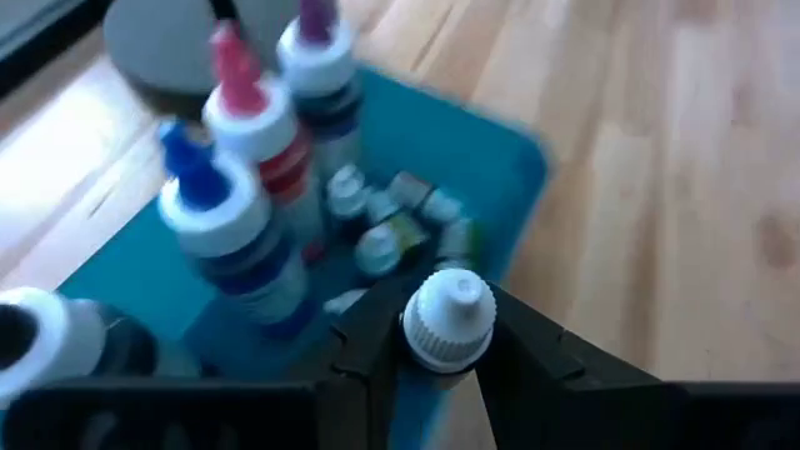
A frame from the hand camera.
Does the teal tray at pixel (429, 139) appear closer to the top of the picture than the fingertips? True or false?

True

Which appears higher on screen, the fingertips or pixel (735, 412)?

The fingertips

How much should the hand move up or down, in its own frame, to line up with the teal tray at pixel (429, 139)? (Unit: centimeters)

Up by 2.9 centimeters

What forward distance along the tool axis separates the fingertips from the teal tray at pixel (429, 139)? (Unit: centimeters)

Around 10.6 centimeters

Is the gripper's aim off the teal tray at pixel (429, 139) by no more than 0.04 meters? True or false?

True

